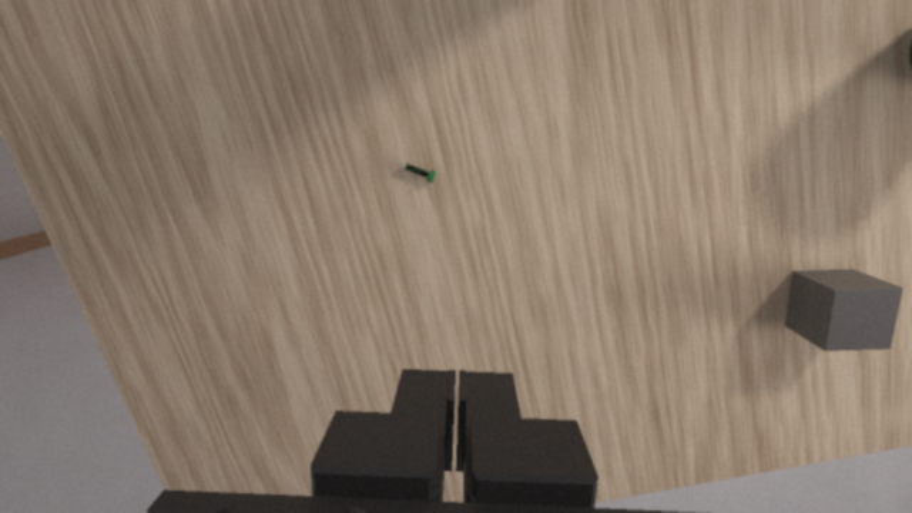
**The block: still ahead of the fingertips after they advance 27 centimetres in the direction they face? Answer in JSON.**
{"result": false}

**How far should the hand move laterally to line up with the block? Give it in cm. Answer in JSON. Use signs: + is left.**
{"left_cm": -26.5}

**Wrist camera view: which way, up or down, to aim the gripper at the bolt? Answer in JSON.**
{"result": "up"}

